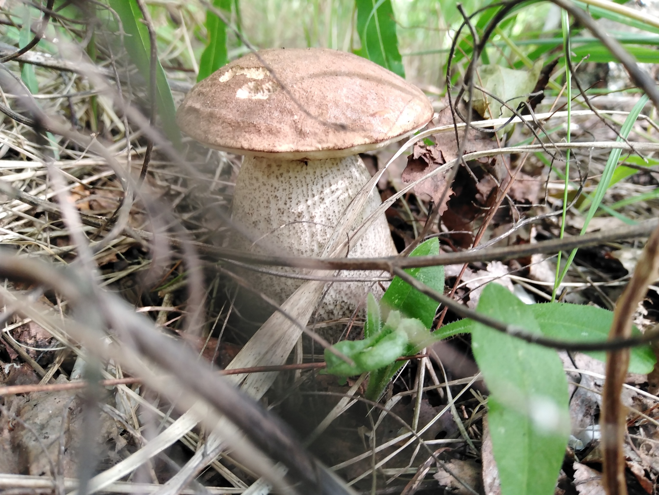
Depth of the green grass blade at pixel x=567, y=136 from the viewer, in cm? Answer: 19.9 centimetres.
what is distance of the green leaf at pixel x=570, y=330 to the camera
Give it in cm. Answer: 14.2 centimetres.
How far away does the surface at x=57, y=352 sit from the point where this was shot, in cm? Answer: 18.0 centimetres.
Give me the range from the camera to the decaying leaf fragment at pixel x=503, y=88. Give it in cm. Answer: 23.4 centimetres.
Depth estimate for the mushroom stem at pixel x=307, y=220, please. Give it in cm. Answer: 20.2 centimetres.
